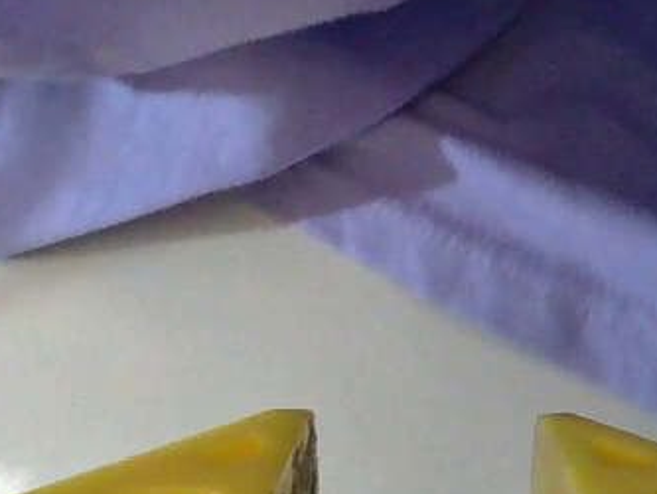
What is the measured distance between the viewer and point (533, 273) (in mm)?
179

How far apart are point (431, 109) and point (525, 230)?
0.135ft

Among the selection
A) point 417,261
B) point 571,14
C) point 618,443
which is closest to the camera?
point 618,443

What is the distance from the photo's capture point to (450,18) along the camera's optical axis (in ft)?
0.66

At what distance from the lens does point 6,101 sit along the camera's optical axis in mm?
227

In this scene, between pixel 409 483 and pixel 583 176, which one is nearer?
pixel 409 483

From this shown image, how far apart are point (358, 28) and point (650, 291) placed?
94mm

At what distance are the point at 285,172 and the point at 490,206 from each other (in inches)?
2.10

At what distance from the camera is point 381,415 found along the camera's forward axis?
0.563ft

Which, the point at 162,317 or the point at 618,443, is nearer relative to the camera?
the point at 618,443

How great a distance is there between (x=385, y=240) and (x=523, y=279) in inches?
1.36

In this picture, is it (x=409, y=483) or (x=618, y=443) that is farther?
(x=409, y=483)

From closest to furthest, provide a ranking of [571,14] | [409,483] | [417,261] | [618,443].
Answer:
1. [618,443]
2. [409,483]
3. [417,261]
4. [571,14]

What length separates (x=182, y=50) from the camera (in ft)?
0.51

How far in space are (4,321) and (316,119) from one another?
0.09 meters

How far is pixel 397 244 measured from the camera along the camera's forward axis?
0.19 metres

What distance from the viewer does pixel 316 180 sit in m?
0.20

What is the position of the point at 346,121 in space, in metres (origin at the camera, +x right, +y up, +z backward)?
(0.004, 0.030, -0.184)

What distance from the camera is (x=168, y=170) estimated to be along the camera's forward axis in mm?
190

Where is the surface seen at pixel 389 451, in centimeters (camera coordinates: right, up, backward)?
(1.3, -4.3, -16.8)

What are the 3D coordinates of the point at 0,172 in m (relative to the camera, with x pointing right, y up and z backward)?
(-0.087, 0.020, -0.217)

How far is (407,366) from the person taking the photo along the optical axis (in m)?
0.17

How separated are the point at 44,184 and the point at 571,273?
137 mm
